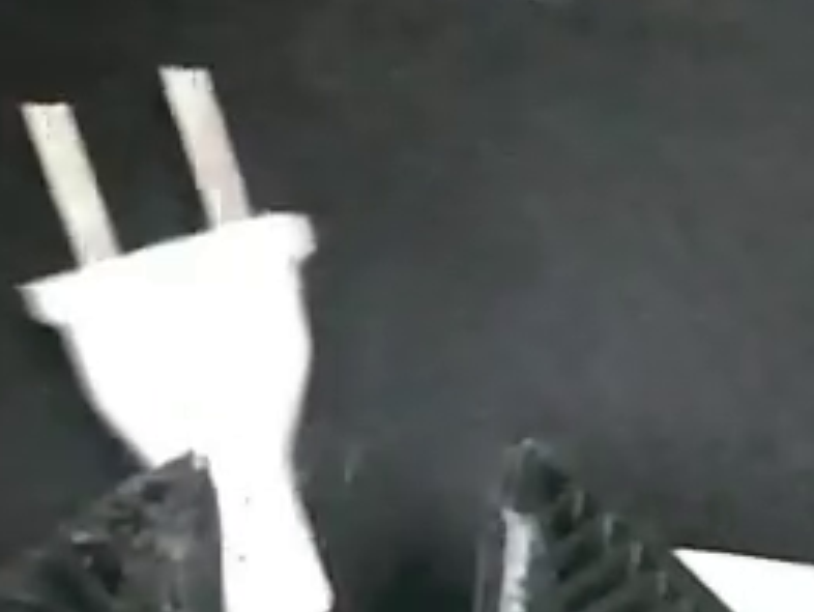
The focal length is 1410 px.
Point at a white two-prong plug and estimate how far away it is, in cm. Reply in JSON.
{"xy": [181, 330], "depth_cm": 13.6}
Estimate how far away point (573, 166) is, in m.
0.136
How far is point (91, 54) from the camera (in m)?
0.132
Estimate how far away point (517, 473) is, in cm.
12.5
